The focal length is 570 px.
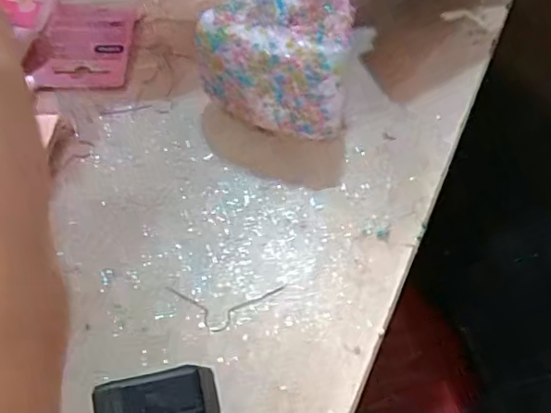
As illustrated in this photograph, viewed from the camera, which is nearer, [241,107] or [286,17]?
[286,17]

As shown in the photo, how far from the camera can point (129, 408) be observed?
0.153 m

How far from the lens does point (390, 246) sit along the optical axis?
0.765ft

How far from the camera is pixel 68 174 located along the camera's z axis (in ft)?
0.831

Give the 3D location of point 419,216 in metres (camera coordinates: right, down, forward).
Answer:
(0.061, 0.004, 0.240)

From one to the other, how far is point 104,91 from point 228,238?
106mm

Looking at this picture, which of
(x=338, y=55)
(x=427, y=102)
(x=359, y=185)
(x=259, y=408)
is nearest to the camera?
(x=259, y=408)

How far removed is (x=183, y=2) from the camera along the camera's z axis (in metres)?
0.321

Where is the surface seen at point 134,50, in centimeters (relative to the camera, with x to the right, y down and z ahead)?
(-7.3, -8.1, 29.2)

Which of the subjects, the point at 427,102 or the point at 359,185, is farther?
the point at 427,102

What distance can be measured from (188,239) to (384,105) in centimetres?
11.8

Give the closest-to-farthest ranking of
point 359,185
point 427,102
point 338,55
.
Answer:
1. point 338,55
2. point 359,185
3. point 427,102

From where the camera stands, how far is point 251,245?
0.233 m

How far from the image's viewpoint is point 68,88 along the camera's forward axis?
0.282 metres

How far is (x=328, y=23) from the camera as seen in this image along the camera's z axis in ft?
0.752

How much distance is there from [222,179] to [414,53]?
128mm

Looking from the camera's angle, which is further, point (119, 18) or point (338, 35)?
point (119, 18)

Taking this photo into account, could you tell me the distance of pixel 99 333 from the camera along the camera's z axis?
21.1 cm

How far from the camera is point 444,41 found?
0.998 feet

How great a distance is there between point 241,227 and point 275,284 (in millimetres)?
30

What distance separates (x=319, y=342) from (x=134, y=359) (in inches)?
2.67

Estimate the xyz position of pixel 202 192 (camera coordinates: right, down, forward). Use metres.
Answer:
(-0.032, -0.006, 0.248)
